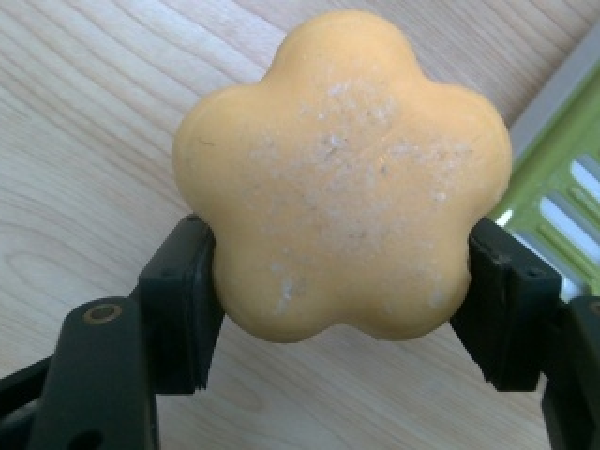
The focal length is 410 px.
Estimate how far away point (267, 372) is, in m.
0.153
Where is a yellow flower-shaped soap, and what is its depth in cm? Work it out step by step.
Position in the image: (344, 179)
Endpoints: (262, 79), (445, 322)
Span in the image = sqrt((445 - 262)^2 + (322 - 79)^2) = 304 px
Real span ≈ 5.5 cm
Distance = focal length * real span / span in the image = 410 * 5.5 / 304 = 7.4 cm
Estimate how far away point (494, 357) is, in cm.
7.5
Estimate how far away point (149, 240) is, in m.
0.142
